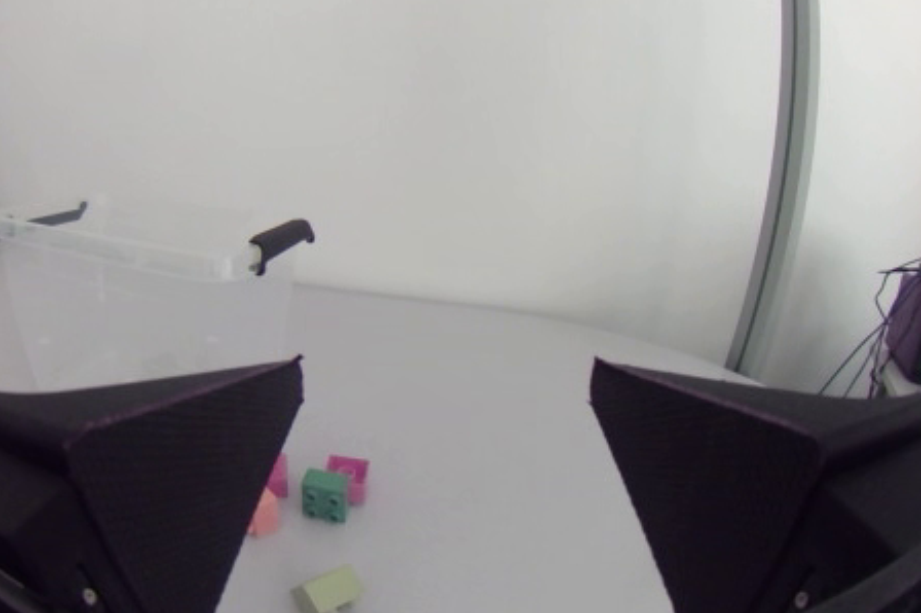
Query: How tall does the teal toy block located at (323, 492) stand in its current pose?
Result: I'd say 3.1 centimetres.
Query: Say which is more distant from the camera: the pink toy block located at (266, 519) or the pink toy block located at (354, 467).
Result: The pink toy block located at (354, 467) is the more distant one.
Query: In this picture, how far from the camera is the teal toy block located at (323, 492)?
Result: 27.6 centimetres or so.
